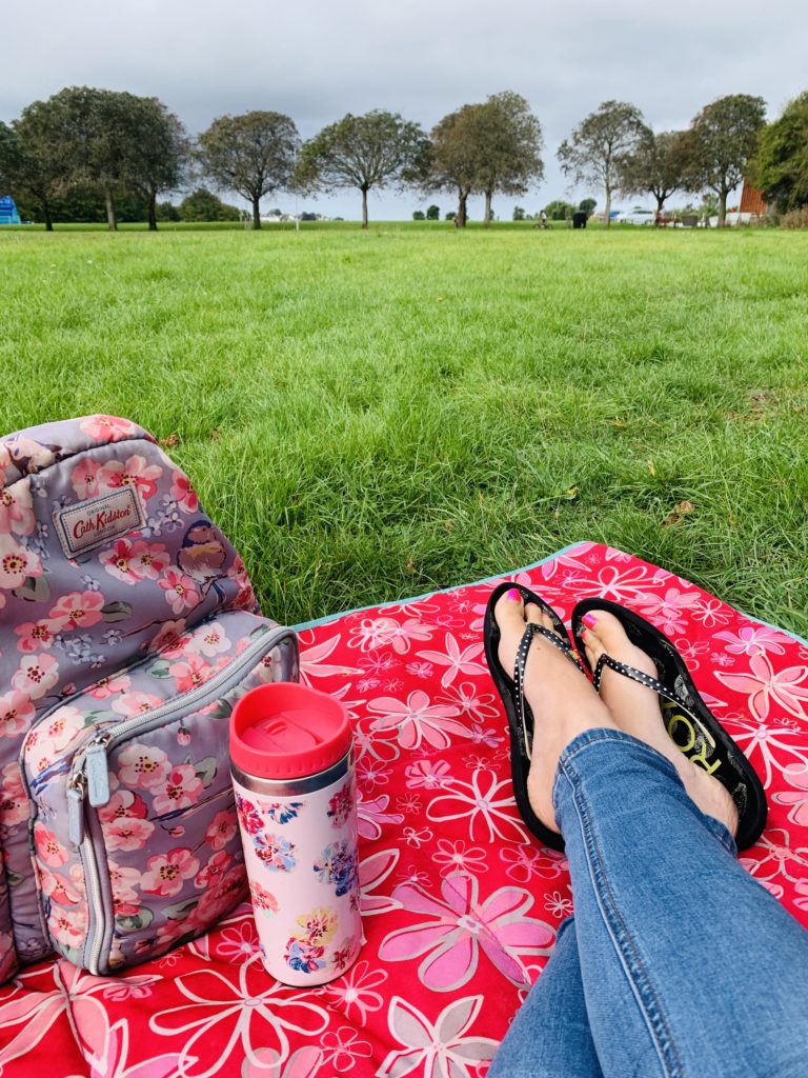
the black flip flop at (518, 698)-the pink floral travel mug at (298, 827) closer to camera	pink floral travel mug
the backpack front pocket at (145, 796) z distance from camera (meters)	0.552
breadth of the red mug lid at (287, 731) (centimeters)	6.9
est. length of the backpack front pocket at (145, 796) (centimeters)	23.6
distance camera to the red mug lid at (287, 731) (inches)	21.1
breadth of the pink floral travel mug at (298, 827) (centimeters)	6.7
